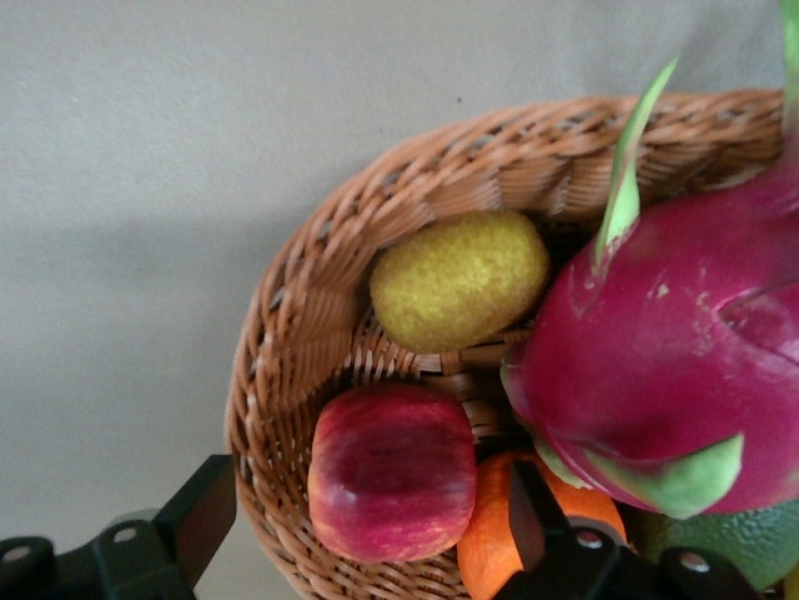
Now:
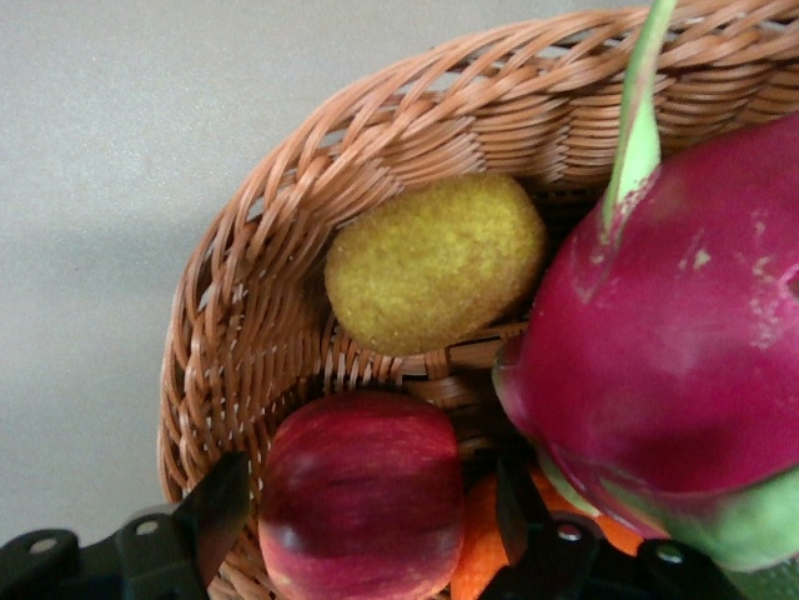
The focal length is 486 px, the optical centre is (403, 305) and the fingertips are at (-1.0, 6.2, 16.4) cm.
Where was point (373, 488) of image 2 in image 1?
[407, 458]
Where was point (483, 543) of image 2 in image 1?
[489, 508]
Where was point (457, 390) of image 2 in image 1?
[466, 385]
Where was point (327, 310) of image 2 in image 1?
[361, 314]
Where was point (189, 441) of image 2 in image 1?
[254, 417]
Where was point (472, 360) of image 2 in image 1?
[480, 360]
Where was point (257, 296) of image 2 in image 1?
[315, 301]
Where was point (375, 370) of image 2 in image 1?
[398, 365]
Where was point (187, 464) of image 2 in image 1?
[251, 436]
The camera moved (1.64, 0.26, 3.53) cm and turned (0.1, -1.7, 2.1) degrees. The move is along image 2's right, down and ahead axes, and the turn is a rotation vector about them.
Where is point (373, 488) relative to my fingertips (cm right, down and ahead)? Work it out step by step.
In image 1: (407, 458)
Lens distortion: small
With the camera's turn undone = (407, 458) rotated by (-0.1, 1.7, -2.1) degrees = (427, 459)
Shift in x = 427 - 373 = 54 px
Pixels from centre = 427 - 403 = 24 px
Depth = (focal length · move right - pixels from centre · move ahead) / shift = (486 · 1.64 - 24 · 3.53) / 54 = (797.04 - 84.72) / 54 = 712.32 / 54 = 13.2 cm
Right of the camera = (x - centre x) · depth / focal length = (373 - 403) · 13.2 / 486 = -0.8 cm
Down from the camera = (y - centre y) · depth / focal length = (488 - 305) · 13.2 / 486 = 5.0 cm
Offset = (right, down, depth) - fingertips = (-0.8, 5.0, 13.2) - (-1.0, 6.2, 16.4) = (0.2, -1.2, -3.2) cm
If I closed now, would that point be between the fingertips? maybe
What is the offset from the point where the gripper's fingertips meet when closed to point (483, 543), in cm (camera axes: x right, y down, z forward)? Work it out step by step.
In image 1: (489, 508)
Lens distortion: small
With the camera's turn undone = (489, 508) rotated by (-0.1, 1.7, -2.1) degrees = (511, 507)
Shift in y = 507 - 543 = -36 px
Pixels from centre = 507 - 305 = 202 px
Depth = (focal length · move down - pixels from centre · move ahead) / shift = (486 · 0.26 - 202 · 3.53) / (-36) = (126.36 - 713.06) / (-36) = -586.7 / (-36) = 16.3 cm
Right of the camera = (x - centre x) · depth / focal length = (483 - 403) · 16.3 / 486 = 2.7 cm
Down from the camera = (y - centre y) · depth / focal length = (543 - 305) · 16.3 / 486 = 8.0 cm
Offset = (right, down, depth) - fingertips = (2.7, 8.0, 16.3) - (-1.0, 6.2, 16.4) = (3.7, 1.8, -0.1) cm
If I closed now, would that point be between the fingertips? no
